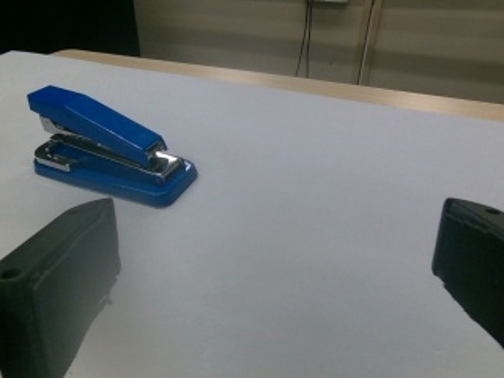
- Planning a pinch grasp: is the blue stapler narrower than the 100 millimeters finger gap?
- Yes.
